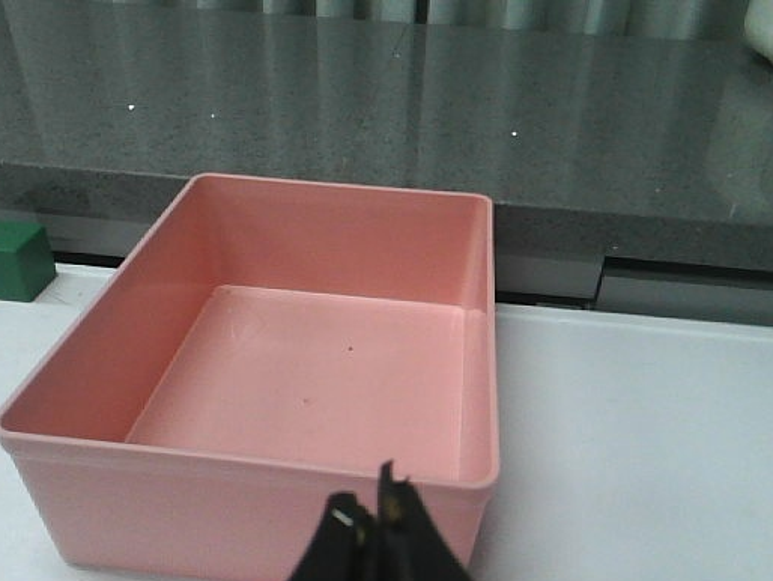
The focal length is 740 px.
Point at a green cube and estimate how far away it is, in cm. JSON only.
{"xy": [9, 262], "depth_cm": 60.2}
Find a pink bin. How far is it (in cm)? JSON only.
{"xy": [294, 334], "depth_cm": 59.0}
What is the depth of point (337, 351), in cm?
57.3
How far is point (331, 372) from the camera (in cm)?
55.1
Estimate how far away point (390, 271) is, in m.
0.62
